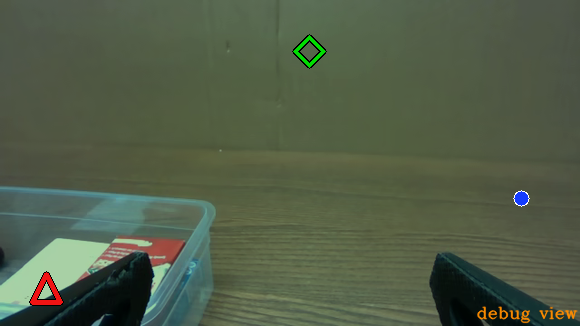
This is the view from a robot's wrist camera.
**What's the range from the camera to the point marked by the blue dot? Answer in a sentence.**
It's about 0.47 m away.

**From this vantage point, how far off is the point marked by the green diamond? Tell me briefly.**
About 0.57 m from the camera.

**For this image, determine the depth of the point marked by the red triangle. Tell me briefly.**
0.27 m or so.

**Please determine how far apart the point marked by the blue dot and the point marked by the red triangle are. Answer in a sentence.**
They're about 0.63 m apart.

